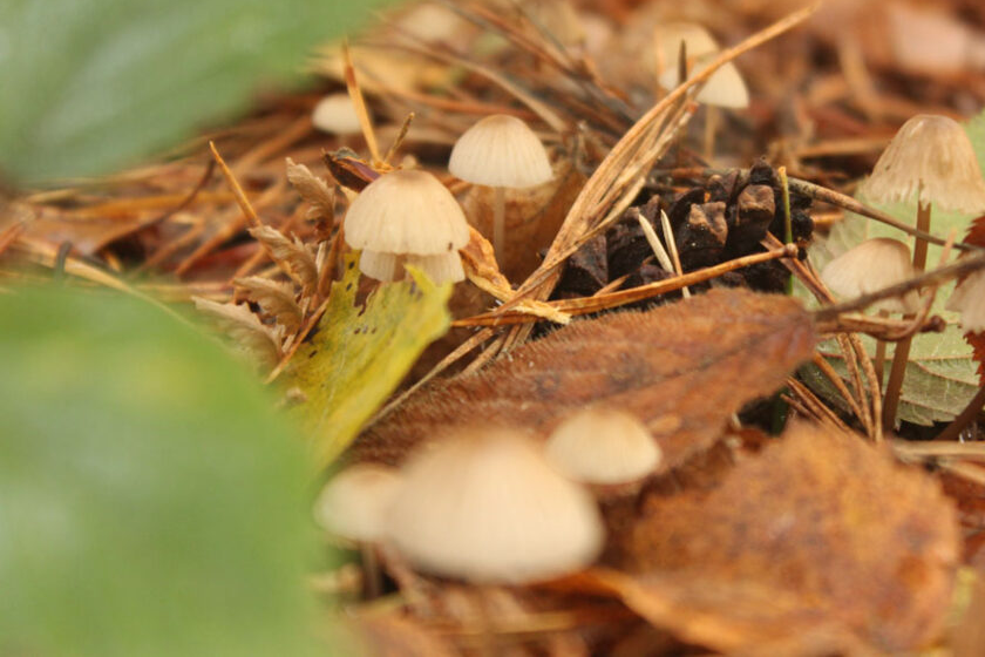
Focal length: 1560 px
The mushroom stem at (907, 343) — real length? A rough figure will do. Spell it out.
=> One inch
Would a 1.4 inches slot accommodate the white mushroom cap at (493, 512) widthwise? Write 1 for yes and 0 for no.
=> 1
